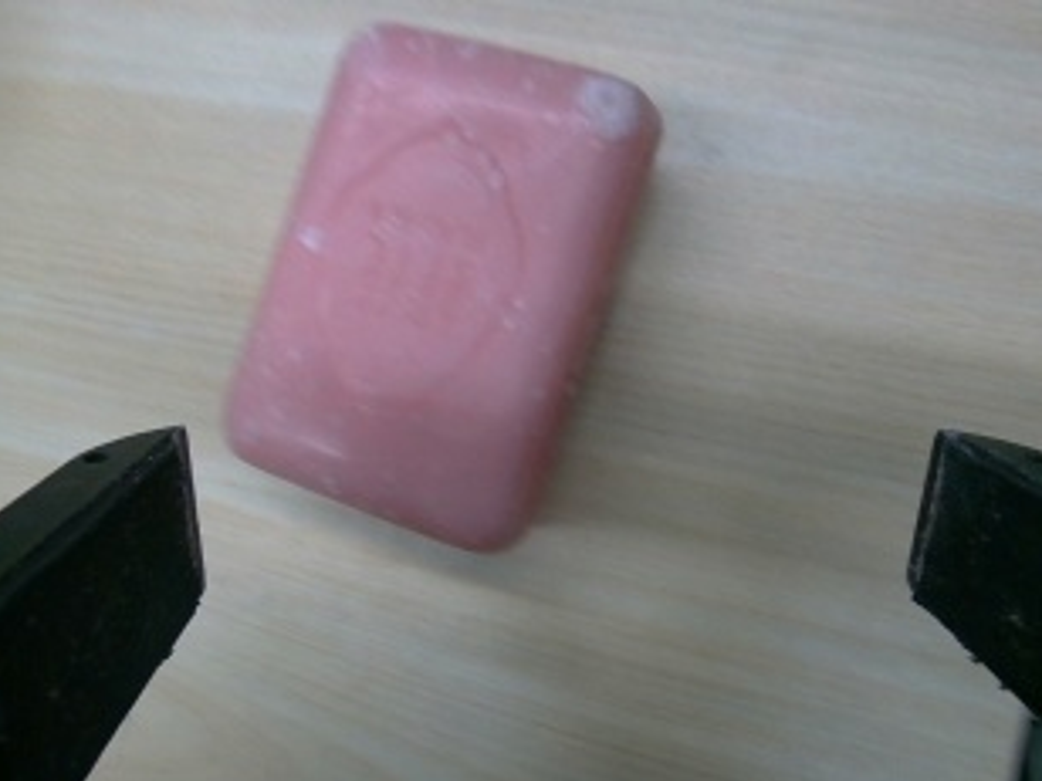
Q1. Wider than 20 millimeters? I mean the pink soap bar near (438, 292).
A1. yes

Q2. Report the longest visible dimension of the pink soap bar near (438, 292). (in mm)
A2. 75

